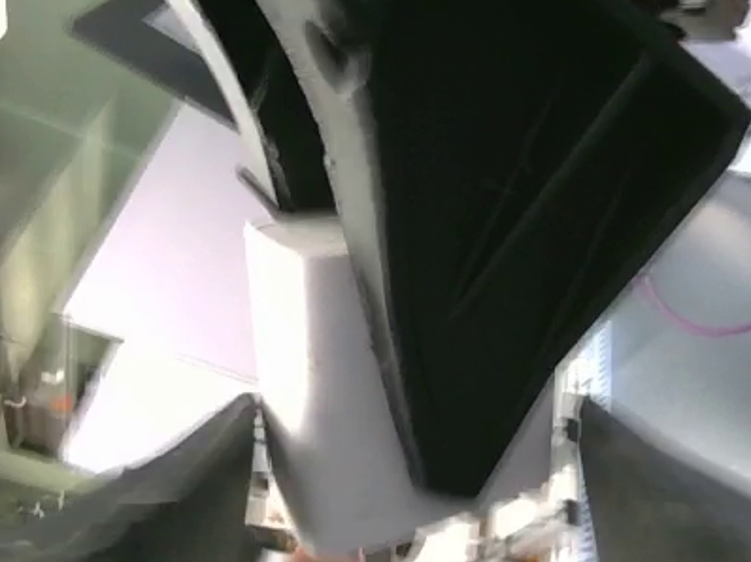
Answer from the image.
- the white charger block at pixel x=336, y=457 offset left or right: left by 1.3 centimeters
